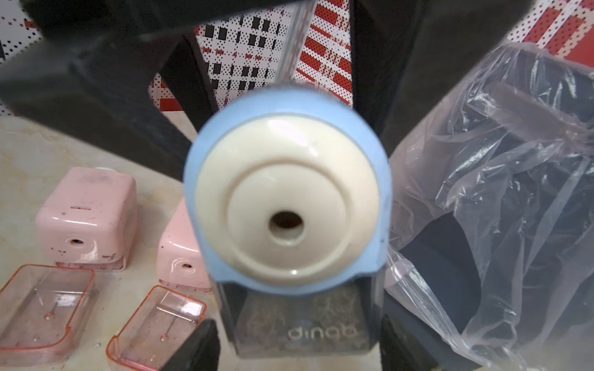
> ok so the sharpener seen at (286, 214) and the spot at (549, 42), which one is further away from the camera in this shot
the spot at (549, 42)
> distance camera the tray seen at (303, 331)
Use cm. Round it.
about 8 cm
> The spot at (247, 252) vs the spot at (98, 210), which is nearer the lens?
the spot at (247, 252)
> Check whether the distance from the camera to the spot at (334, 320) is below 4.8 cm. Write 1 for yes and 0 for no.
0
